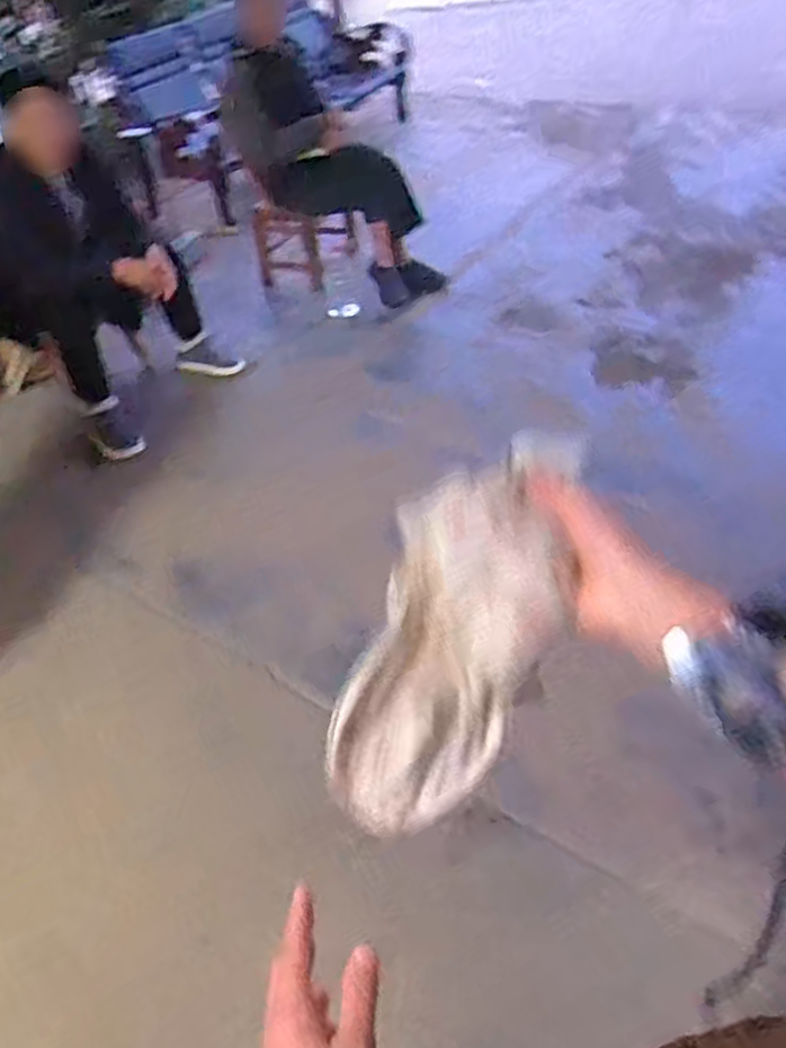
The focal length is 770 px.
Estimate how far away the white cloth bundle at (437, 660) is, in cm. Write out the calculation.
Edge pixels: (527, 432), (394, 837)
Actual size ≈ 29.5 cm
Apparent size = √((527 - 394)² + (837 - 432)²) = 426 px
Distance from the camera = focal length · actual size / apparent size = 770 · 29.5 / 426 = 53.3 cm
